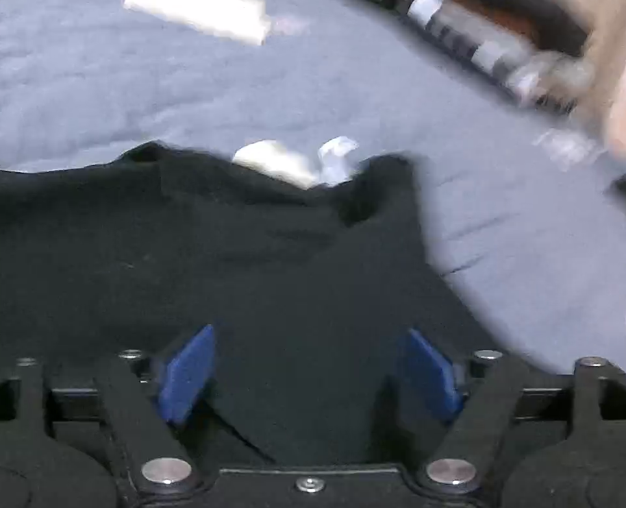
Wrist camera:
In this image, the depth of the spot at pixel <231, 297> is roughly 21.4 cm.
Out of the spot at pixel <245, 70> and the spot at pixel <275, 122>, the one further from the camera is the spot at pixel <245, 70>.
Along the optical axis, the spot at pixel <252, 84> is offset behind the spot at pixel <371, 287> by 19.2 cm.
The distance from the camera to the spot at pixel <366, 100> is 49.5 cm.
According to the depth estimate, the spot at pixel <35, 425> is 6.7 cm from the camera.
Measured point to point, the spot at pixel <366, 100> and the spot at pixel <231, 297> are 34.8 cm apart.
